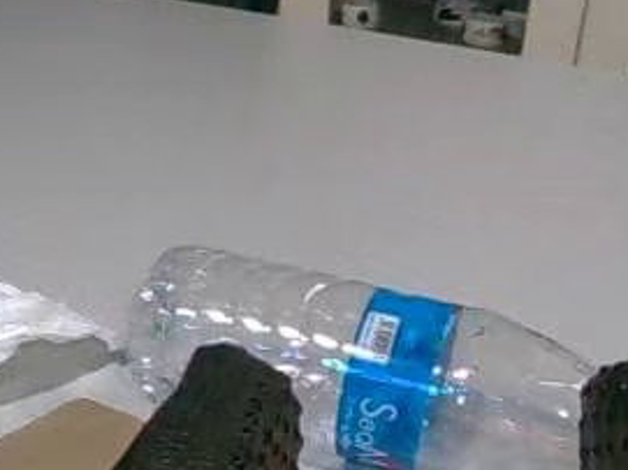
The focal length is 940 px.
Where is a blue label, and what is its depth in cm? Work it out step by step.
Position in the image: (397, 362)
Edges: (372, 465), (414, 296)
Span in the image = sqrt((414 - 372)^2 + (465 - 296)^2) = 174 px
Physical span: about 4.7 cm
Depth = focal length * physical span / span in the image = 940 * 4.7 / 174 = 25.4 cm
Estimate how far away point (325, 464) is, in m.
0.259
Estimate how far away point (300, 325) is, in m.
0.262
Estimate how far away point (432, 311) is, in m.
0.259
